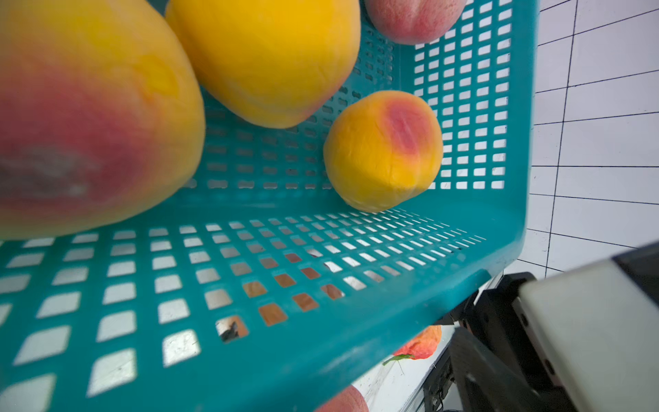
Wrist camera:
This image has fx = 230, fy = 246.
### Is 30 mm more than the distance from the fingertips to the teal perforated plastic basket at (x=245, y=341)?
no

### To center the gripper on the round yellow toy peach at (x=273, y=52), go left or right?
Going by the photo, left.

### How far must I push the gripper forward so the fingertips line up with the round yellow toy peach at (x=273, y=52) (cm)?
Something like 2.9 cm.

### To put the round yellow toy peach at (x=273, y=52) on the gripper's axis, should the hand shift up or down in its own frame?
The gripper should go up.

